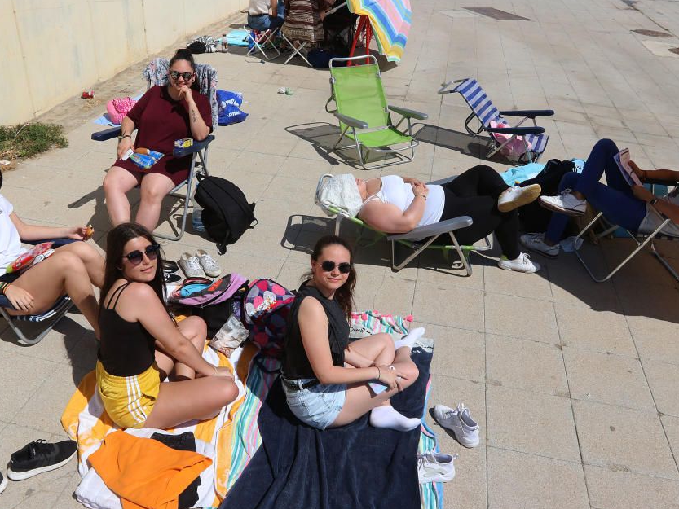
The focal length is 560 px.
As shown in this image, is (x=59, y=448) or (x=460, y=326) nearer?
(x=59, y=448)

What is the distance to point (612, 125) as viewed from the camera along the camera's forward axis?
8641 mm

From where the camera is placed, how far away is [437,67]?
1068 centimetres

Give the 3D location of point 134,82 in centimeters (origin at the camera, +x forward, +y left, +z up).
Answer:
(870, 325, 272)

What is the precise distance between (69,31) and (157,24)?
273cm

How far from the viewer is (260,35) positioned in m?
10.4

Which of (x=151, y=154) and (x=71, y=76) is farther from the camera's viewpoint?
(x=71, y=76)

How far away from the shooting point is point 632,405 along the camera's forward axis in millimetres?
3723

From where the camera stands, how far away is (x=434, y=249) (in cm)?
526

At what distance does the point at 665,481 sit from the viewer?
127 inches

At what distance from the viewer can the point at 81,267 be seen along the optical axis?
343 cm

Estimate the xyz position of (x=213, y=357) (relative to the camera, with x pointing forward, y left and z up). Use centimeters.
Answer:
(372, 85, -69)

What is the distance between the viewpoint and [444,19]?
47.6 ft

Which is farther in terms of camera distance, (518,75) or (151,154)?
(518,75)

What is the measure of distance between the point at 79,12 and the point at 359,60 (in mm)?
4639

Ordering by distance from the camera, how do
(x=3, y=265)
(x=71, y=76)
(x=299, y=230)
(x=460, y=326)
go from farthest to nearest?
(x=71, y=76)
(x=299, y=230)
(x=460, y=326)
(x=3, y=265)

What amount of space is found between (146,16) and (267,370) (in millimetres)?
8343

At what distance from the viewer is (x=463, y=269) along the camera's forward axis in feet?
16.3

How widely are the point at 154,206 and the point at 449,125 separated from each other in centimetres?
487

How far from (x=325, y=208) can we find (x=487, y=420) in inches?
81.5

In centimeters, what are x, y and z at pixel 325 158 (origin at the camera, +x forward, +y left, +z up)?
(680, 17, 117)

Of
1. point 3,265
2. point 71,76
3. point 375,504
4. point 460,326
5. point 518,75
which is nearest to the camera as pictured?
point 375,504

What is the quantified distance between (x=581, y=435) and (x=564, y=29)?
13703 millimetres
